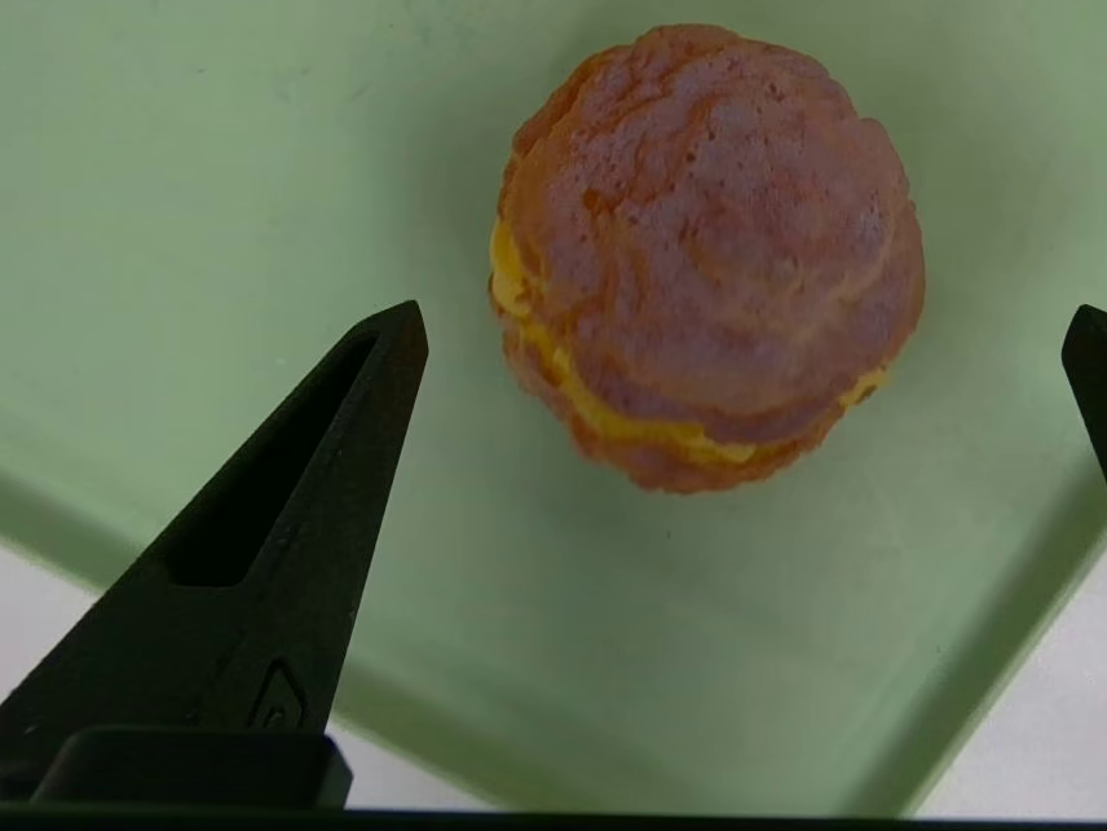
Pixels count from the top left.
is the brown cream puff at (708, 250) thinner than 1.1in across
nope

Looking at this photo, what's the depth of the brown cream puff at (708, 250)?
~11.1cm

